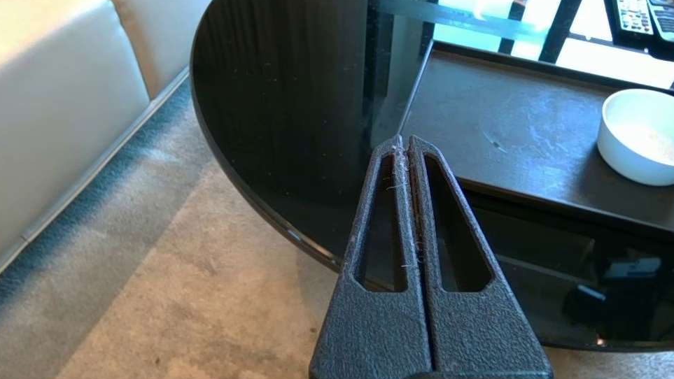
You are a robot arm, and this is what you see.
The surface at (496,33) lies at a distance from the surface at (527,96) of about 16.0cm.
The surface at (646,230) lies at a distance from the surface at (208,31) of about 57.6cm.
The surface at (276,326) lies at a distance from the surface at (166,348) of about 18.5cm.
The distance between the lens and the surface at (646,230) is 41.1cm.
